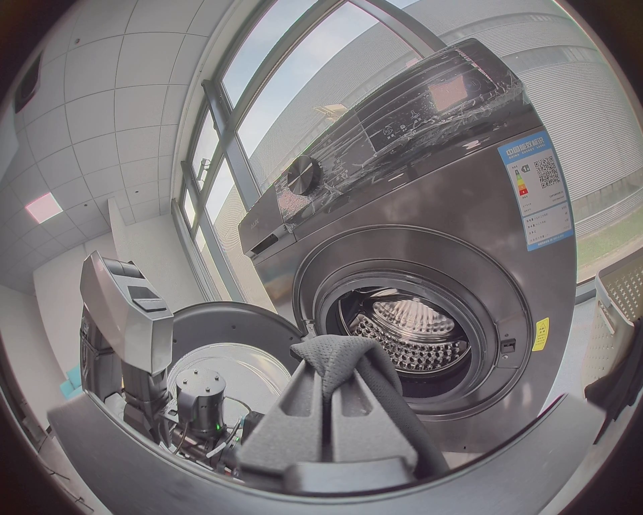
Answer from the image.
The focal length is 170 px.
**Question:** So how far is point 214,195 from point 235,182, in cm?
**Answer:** 101.4 centimetres.

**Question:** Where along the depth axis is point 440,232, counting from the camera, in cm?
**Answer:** 17.2 centimetres.

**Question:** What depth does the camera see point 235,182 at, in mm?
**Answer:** 1322 millimetres.

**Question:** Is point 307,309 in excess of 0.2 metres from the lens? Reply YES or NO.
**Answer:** YES.

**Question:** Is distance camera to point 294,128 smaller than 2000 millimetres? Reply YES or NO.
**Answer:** YES.

